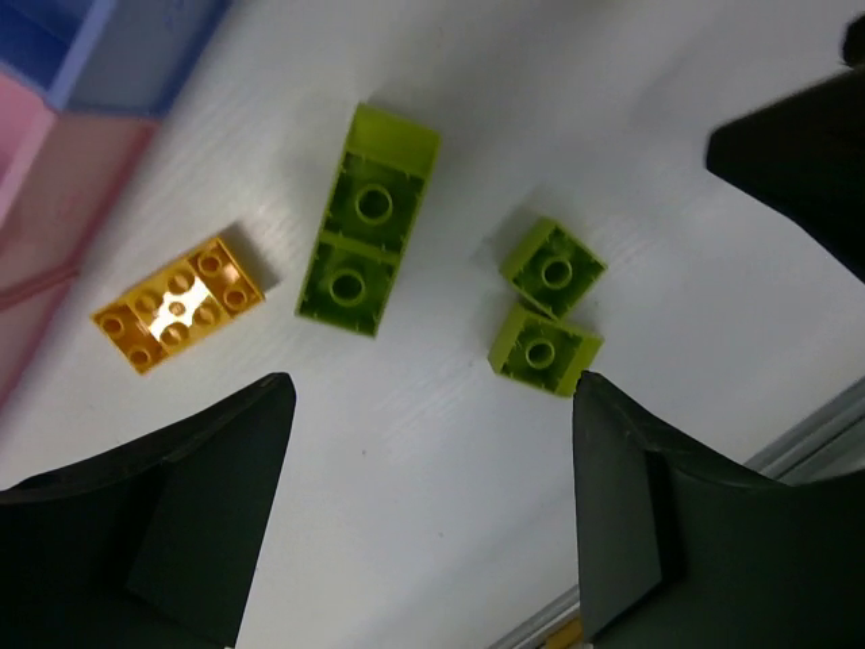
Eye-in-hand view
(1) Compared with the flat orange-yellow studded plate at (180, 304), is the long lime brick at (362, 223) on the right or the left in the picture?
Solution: right
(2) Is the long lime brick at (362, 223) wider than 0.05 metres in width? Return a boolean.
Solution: false
